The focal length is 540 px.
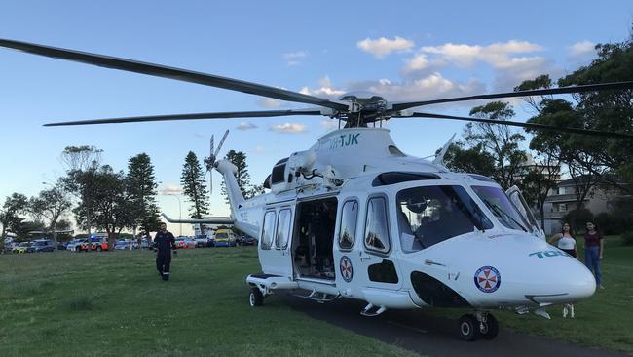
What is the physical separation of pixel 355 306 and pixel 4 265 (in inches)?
890

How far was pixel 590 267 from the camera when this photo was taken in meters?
13.9

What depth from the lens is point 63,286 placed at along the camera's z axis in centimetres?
1493

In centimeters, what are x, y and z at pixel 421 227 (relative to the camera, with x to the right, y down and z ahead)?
(152, 71, 786)

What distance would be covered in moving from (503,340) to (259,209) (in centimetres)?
729

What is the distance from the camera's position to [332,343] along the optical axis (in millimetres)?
7312

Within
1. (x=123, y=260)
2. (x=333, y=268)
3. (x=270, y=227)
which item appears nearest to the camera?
(x=333, y=268)

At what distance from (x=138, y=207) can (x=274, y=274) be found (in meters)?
68.5

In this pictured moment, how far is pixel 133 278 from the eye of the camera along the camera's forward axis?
16828mm

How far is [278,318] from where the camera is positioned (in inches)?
384

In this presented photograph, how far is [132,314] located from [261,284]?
2.48 m

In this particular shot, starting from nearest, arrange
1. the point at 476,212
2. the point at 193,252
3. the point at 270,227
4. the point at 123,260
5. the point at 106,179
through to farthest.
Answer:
the point at 476,212
the point at 270,227
the point at 123,260
the point at 193,252
the point at 106,179

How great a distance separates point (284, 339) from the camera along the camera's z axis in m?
7.57

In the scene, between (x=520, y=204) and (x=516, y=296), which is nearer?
(x=516, y=296)

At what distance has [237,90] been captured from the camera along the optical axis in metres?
8.37

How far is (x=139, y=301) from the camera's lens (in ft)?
38.5

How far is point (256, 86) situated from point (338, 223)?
9.13 ft

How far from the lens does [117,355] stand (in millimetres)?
6820

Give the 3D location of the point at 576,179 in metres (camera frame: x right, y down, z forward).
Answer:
(22.42, 0.13, 46.72)

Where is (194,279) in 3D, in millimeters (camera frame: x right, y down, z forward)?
(-3747, 3090, 16578)

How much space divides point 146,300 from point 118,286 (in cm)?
320

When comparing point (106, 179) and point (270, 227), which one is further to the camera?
point (106, 179)

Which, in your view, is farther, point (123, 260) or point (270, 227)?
point (123, 260)
